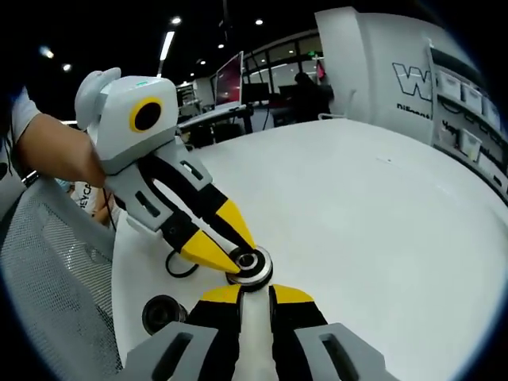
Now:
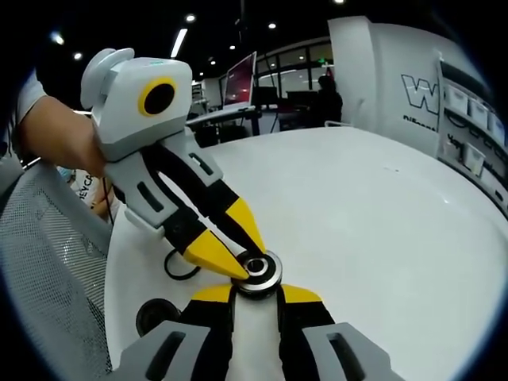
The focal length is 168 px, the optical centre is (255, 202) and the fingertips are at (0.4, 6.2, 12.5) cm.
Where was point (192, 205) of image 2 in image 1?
[186, 208]
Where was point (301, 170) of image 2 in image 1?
[291, 166]
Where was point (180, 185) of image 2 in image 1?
[174, 190]
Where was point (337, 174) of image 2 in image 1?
[328, 168]
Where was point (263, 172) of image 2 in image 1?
[254, 171]
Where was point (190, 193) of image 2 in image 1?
[184, 197]
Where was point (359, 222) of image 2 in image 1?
[350, 215]
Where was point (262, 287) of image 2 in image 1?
[253, 280]
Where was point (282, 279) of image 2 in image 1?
[272, 275]
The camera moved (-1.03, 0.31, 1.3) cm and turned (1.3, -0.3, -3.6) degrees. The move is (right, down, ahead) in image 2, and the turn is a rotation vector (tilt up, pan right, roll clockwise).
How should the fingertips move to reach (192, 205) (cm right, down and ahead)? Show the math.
In image 1: (186, 208)
Lens distortion: small
Corrected for the turn = (186, 208) rotated by (-1.3, 0.3, 3.6) degrees = (187, 207)
Shift in x = 187 - 192 = -5 px, too small to triangulate
Depth ≈ 24.1 cm
Right of the camera ≈ -9.6 cm
Down from the camera ≈ 0.4 cm
From the fingertips = (right, down, depth) - fingertips = (-9.6, 0.4, 24.1) - (0.4, 6.2, 12.5) = (-10.0, -5.8, 11.6) cm
Would the fingertips close on that exact spot? no
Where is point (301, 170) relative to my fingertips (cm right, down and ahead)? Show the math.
In image 1: (291, 166)
Lens distortion: small
Corrected for the turn = (291, 166) rotated by (-1.3, 0.3, 3.6) degrees = (294, 172)
Shift in x = 294 - 301 = -7 px, too small to triangulate
Depth ≈ 31.8 cm
Right of the camera ≈ 8.9 cm
Down from the camera ≈ -6.4 cm
From the fingertips = (right, down, depth) - fingertips = (8.9, -6.4, 31.8) - (0.4, 6.2, 12.5) = (8.5, -12.6, 19.3) cm
Would the fingertips close on that exact spot? no
